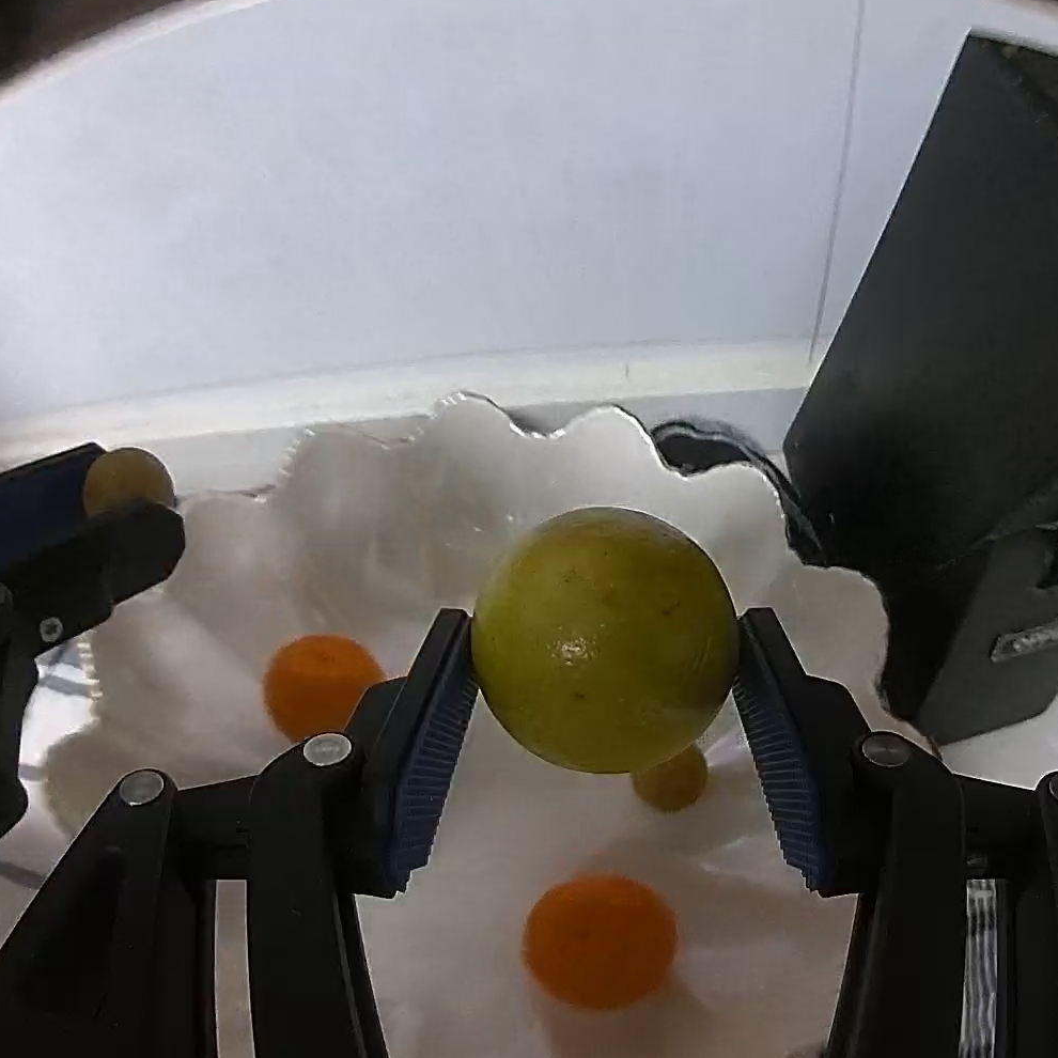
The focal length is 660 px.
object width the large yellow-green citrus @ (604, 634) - 4.4 centimeters
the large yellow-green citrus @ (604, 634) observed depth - 9.6 centimeters
